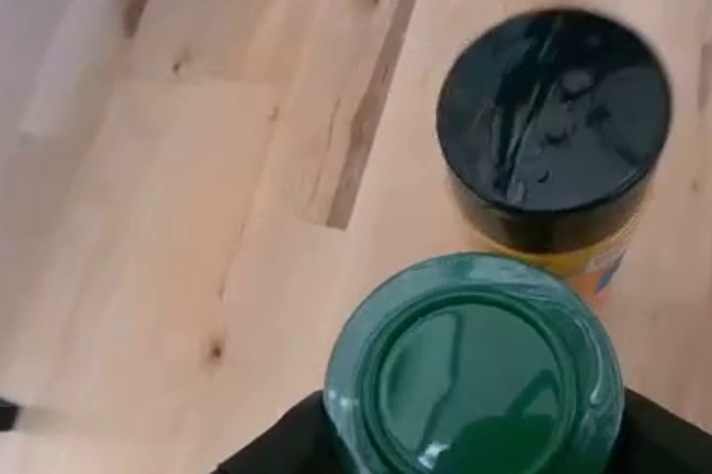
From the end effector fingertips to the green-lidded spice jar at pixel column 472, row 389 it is 23 millimetres.
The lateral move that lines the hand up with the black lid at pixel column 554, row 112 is 17 millimetres right.
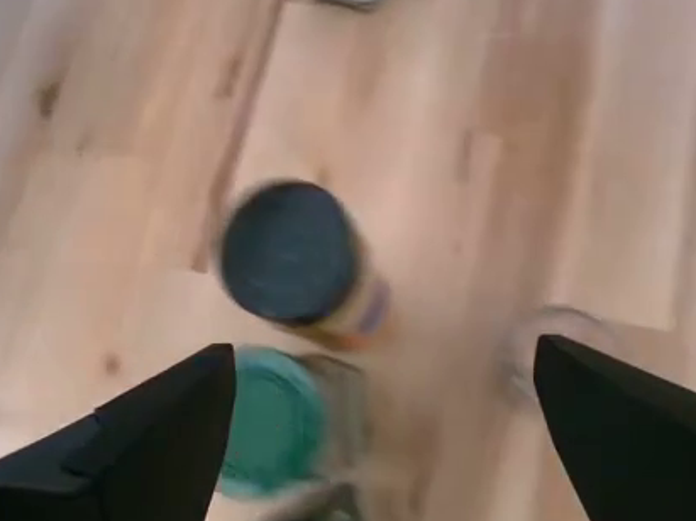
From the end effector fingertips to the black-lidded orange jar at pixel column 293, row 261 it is 66 millimetres.
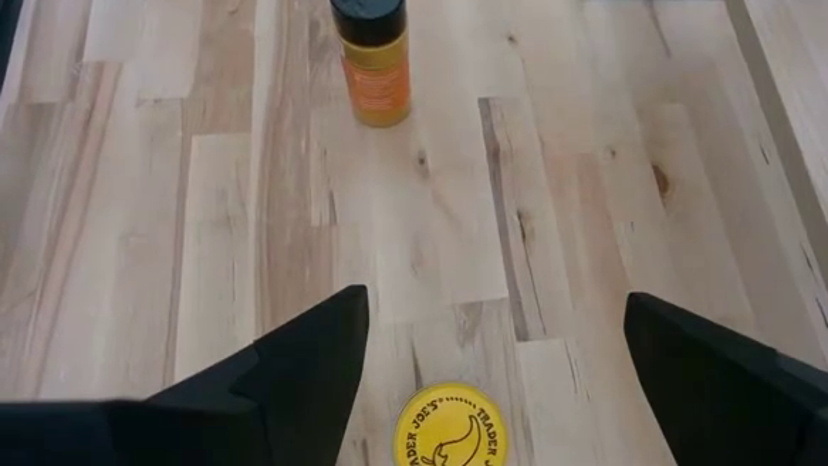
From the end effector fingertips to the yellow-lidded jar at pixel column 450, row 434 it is 107 millimetres.
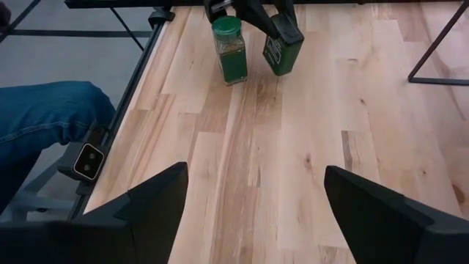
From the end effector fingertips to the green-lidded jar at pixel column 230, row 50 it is 291 millimetres.
